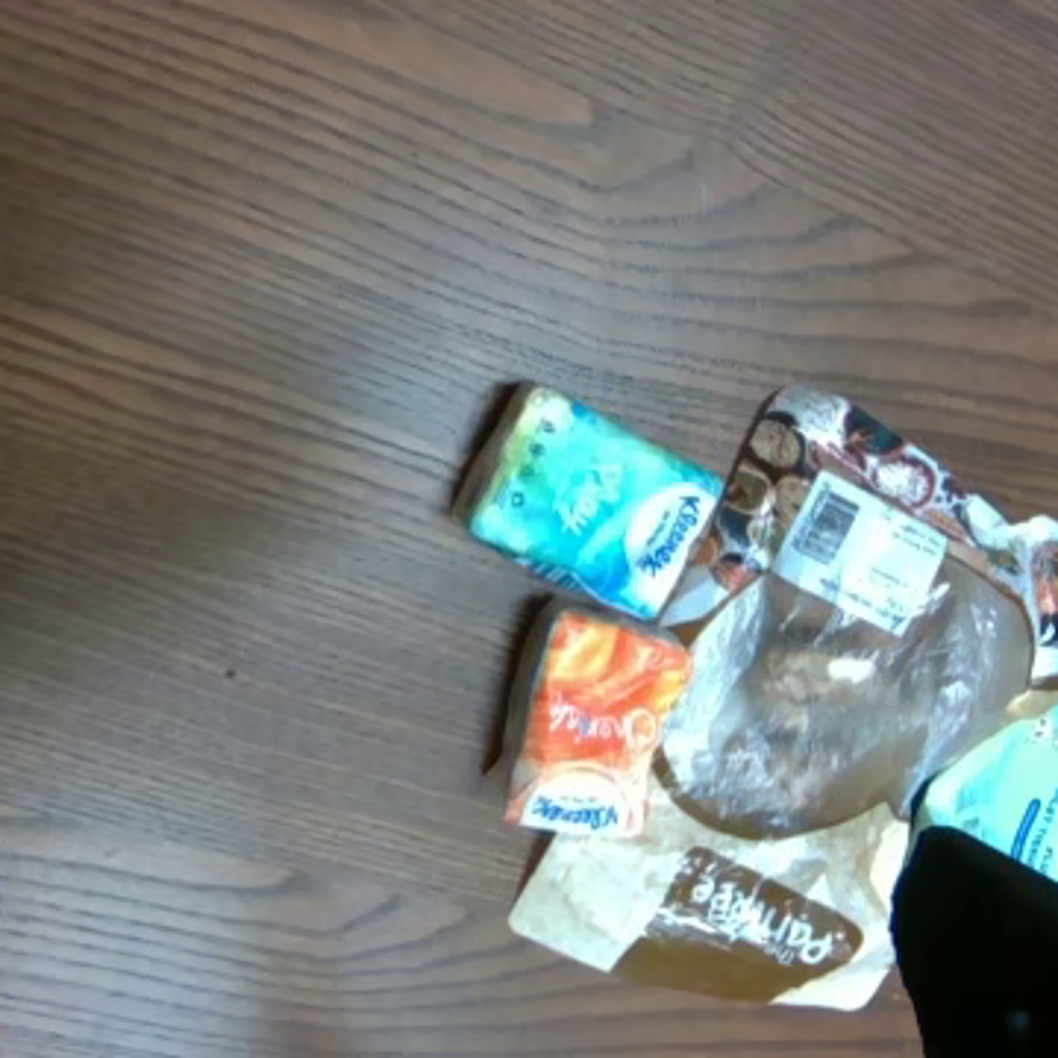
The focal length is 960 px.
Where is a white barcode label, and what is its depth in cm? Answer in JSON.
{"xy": [859, 556], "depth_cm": 32.5}
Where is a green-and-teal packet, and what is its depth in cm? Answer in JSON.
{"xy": [586, 501], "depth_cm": 30.7}
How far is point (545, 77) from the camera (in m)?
0.308
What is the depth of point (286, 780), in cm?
33.5
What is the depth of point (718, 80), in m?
0.318
